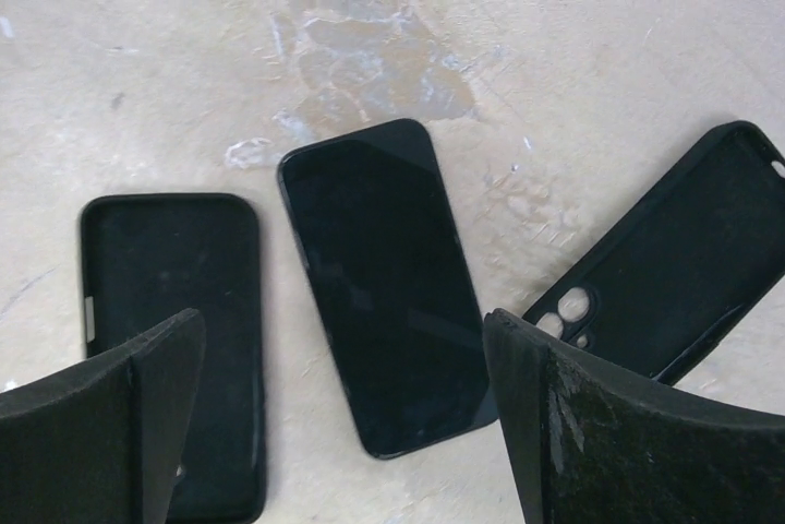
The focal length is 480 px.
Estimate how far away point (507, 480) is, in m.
0.236
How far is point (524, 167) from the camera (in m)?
0.222
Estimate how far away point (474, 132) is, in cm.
21.9
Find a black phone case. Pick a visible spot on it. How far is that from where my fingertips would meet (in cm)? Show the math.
Where the fingertips would meet: pixel (343, 318), depth ≈ 15.0 cm
Black phone case: pixel (698, 251), depth ≈ 23.0 cm
Ahead = object depth - fingertip depth = 23.0 - 15.0 = 8.0 cm
Right of the fingertips ≈ 17.3 cm
Down from the fingertips ≈ -2.4 cm
Total distance = √(ahead² + right² + down²) = √(8.0² + 17.3² + (-2.4)²) = 19.2 cm
